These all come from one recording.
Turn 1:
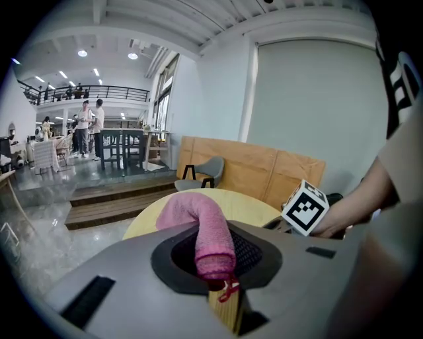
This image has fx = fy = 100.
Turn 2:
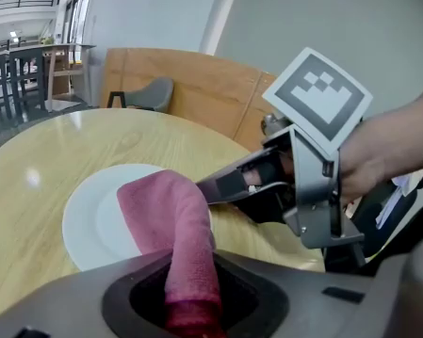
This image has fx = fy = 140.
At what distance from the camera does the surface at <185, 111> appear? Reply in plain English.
It's 38.2 inches away.
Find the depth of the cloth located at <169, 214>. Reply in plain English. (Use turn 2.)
The camera is 4.8 inches from the cloth located at <169, 214>.
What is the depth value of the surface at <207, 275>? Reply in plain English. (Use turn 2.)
I'd say 2.6 inches.
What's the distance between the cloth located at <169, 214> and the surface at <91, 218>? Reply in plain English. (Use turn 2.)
That's roughly 3.2 inches.
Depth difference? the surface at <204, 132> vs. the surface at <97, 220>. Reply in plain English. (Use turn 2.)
Depth difference is 11.8 inches.
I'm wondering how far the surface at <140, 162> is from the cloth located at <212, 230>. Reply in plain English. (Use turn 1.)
Roughly 88.5 inches in a straight line.
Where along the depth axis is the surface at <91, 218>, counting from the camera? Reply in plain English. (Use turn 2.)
That's 4.1 inches.
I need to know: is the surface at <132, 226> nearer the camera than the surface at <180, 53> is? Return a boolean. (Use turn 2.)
True
